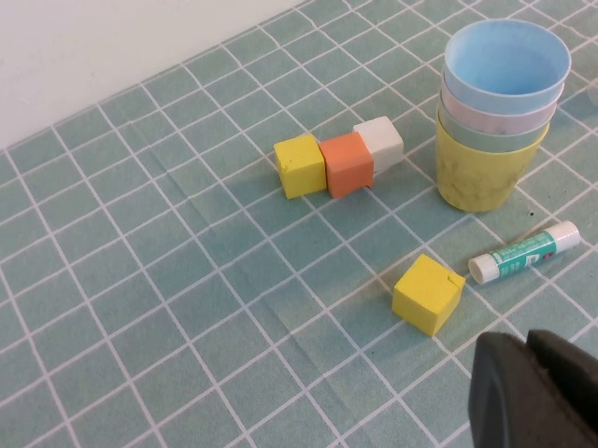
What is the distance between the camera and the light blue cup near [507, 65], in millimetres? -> It's 408 mm away.
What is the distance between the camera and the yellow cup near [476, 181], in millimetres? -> It's 422 mm away.
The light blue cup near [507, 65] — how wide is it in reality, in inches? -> 3.0 in or so.
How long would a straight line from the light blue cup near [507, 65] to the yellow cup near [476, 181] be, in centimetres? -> ~8.4 cm
